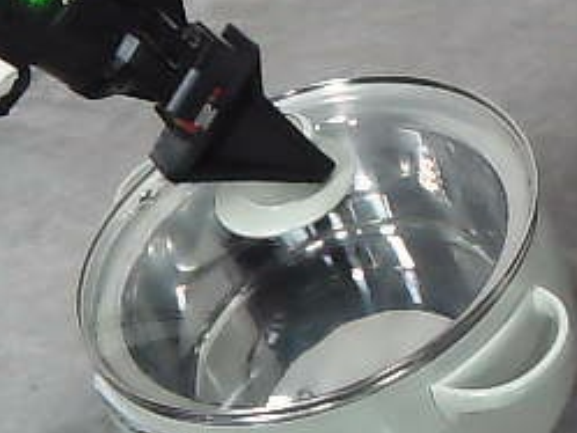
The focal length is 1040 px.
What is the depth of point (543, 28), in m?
0.831
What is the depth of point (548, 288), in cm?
48.8
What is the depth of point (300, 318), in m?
0.630
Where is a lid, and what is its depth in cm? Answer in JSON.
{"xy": [237, 302], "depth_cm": 59.9}
